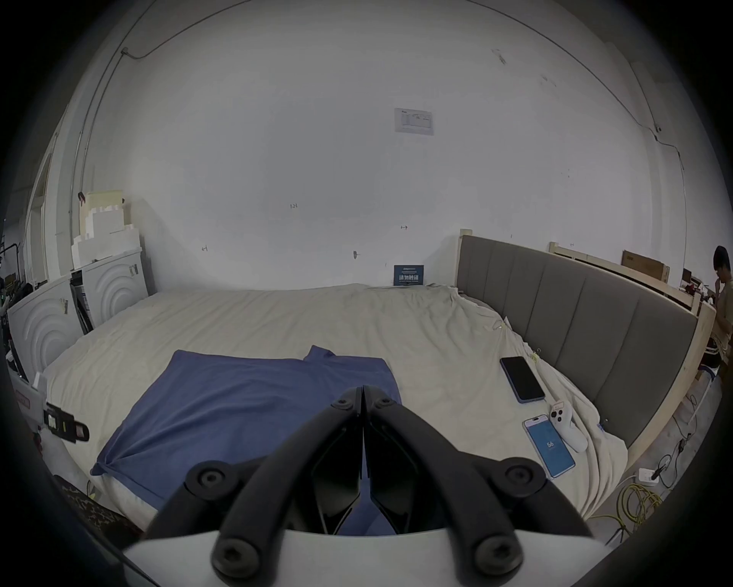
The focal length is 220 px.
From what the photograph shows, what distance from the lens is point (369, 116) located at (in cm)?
94.8

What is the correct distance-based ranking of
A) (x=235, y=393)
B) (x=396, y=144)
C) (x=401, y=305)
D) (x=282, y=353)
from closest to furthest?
1. (x=235, y=393)
2. (x=282, y=353)
3. (x=401, y=305)
4. (x=396, y=144)

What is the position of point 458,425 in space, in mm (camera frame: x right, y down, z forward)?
(183, 263, 357)

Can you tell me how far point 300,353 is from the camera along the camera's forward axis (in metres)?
0.588

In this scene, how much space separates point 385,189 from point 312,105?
68.2cm

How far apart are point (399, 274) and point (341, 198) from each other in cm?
54.4

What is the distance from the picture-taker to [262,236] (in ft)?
3.758

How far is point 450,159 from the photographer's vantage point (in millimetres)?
1045

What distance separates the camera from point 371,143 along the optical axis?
1.007 m

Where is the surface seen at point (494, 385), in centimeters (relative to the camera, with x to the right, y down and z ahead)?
(31.3, 22.2, 44.1)

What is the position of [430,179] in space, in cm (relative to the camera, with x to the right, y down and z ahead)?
(36.0, -64.6, 108.6)

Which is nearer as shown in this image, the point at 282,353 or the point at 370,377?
the point at 370,377

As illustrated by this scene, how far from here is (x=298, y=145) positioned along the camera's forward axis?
3.233 feet

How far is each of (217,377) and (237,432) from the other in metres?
0.197

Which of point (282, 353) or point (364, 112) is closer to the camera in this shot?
point (282, 353)

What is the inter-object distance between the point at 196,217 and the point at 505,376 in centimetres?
173.3

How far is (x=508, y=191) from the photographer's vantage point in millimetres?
1104

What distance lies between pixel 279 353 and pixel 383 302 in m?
0.516

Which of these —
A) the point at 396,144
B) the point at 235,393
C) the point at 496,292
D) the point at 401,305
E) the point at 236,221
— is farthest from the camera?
the point at 236,221

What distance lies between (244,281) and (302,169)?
75.7cm

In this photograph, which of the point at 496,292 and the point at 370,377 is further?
the point at 496,292

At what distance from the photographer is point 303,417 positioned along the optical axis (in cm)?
38.4

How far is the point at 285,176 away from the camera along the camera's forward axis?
1.043m
